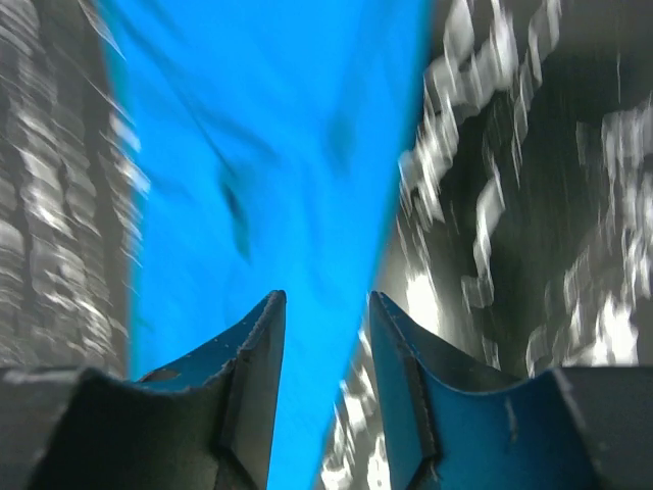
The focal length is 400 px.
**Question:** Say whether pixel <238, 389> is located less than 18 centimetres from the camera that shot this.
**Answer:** yes

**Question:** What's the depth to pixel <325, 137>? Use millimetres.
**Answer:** 253 millimetres from the camera.

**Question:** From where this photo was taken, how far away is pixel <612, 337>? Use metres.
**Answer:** The camera is 0.253 metres from pixel <612, 337>.

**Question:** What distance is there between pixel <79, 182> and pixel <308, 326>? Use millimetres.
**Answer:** 218 millimetres

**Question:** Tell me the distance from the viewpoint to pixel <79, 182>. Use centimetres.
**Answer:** It's 31.9 centimetres away.

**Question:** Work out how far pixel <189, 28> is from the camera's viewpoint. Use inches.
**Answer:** It's 10.0 inches away.

